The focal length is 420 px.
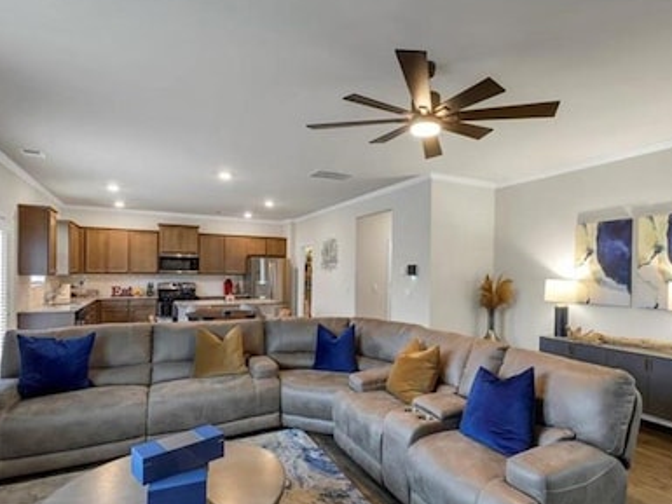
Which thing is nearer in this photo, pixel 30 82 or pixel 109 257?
pixel 30 82

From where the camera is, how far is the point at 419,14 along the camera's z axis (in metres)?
2.19

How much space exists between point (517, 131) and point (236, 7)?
2577 mm

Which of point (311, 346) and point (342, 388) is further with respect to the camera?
point (311, 346)

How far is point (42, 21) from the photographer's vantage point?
2.56 meters

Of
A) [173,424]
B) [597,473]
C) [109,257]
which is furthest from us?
[109,257]

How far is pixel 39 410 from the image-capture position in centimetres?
307

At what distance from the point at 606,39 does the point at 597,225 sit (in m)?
2.56

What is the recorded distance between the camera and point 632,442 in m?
1.81

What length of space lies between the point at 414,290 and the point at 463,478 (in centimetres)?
378

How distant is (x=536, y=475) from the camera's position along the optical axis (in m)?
1.57

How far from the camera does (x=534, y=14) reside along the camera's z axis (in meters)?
2.11

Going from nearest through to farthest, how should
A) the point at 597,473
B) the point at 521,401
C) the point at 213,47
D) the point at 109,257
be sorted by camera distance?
the point at 597,473 < the point at 521,401 < the point at 213,47 < the point at 109,257

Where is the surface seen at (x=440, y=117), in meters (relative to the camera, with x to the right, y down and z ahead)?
(0.68, -0.82, 2.61)

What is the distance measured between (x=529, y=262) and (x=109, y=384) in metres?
4.67

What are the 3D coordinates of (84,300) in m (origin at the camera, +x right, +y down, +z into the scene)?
(-4.42, 0.97, 8.19)

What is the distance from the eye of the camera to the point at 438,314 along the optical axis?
5232mm

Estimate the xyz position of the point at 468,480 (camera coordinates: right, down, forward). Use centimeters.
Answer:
(64, 108, 180)

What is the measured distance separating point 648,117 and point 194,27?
3.39m

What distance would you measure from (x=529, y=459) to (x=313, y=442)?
2057 millimetres

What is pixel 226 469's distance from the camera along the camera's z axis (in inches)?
81.5

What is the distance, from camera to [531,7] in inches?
81.1

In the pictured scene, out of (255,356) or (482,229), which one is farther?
(482,229)
